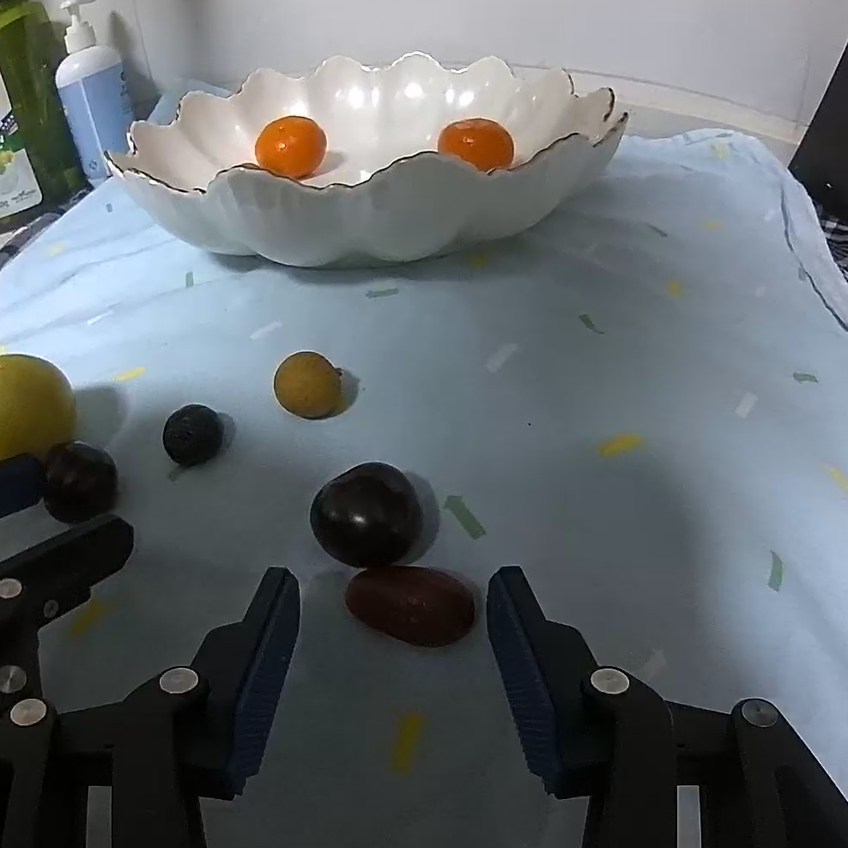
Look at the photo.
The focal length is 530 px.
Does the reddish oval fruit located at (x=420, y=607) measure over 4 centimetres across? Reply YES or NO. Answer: NO
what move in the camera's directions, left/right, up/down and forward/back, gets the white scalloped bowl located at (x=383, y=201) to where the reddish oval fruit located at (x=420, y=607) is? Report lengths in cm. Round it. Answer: 1 centimetre to the right / 12 centimetres down / 5 centimetres back
